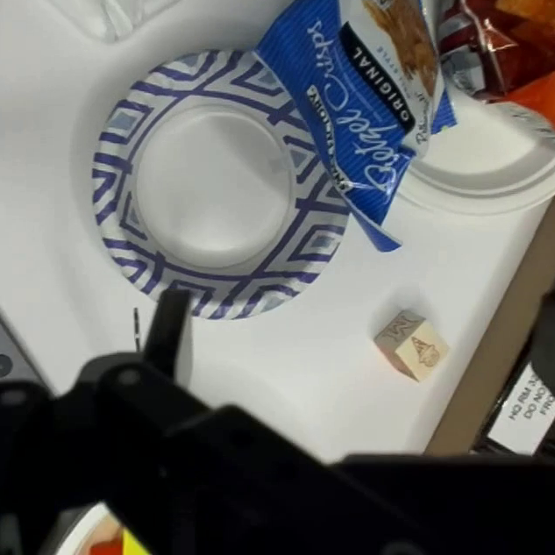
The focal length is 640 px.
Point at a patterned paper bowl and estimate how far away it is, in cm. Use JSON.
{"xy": [219, 205], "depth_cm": 39.0}
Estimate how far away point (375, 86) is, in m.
0.334
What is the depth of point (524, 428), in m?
0.423
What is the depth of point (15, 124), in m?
0.357
